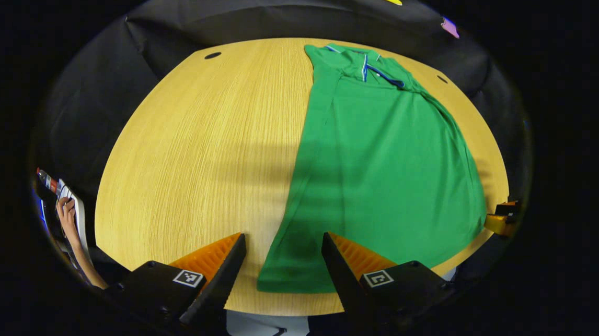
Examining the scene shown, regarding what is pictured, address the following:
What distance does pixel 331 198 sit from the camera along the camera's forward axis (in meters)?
0.16

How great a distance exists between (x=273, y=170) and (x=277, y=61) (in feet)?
0.92

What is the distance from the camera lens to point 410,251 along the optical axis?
12.8cm

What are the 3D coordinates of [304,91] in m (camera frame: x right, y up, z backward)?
(0.009, 0.132, -0.230)

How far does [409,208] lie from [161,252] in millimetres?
290

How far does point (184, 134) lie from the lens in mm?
193

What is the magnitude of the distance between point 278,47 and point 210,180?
0.41 m

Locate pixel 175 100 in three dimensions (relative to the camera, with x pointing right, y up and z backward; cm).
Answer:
(-23.6, 15.2, -23.1)

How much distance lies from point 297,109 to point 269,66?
16.3cm

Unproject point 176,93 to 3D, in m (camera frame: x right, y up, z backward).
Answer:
(-0.248, 0.178, -0.243)

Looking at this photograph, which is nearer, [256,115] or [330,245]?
[330,245]

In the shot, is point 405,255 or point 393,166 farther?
point 393,166

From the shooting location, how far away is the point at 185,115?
211mm

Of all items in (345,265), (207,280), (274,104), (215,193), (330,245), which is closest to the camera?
(207,280)

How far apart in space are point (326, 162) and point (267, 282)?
0.15m

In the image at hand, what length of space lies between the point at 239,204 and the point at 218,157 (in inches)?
2.76

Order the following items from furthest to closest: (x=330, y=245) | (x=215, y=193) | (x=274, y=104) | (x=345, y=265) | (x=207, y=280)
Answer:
(x=274, y=104), (x=215, y=193), (x=330, y=245), (x=345, y=265), (x=207, y=280)

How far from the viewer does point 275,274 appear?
12.2cm

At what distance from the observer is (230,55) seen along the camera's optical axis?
0.32 metres

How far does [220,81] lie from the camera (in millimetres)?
251

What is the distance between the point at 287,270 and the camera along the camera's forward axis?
0.12m

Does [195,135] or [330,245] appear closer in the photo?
[330,245]

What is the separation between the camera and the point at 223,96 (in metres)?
0.23
